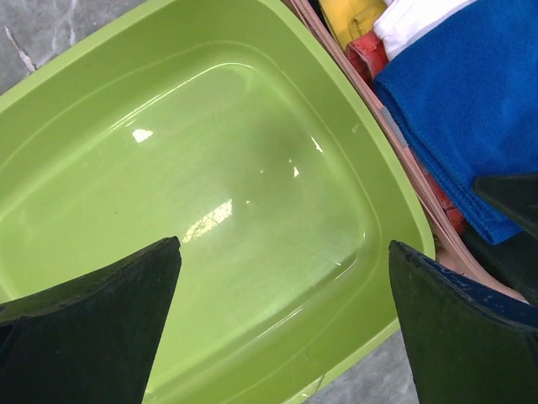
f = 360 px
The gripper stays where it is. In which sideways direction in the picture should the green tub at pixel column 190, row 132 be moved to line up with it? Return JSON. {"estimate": "right"}
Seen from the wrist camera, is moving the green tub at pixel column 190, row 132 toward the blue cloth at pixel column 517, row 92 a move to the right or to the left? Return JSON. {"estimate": "right"}
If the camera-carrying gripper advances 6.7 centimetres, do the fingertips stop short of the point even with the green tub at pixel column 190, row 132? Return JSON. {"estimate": true}
